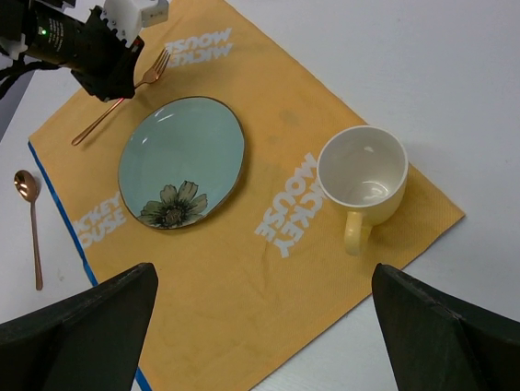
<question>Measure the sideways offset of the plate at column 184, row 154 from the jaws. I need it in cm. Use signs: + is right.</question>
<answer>-11.1</answer>
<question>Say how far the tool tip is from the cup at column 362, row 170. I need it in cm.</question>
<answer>27.9</answer>
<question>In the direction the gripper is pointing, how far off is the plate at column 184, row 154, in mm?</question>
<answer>322</answer>
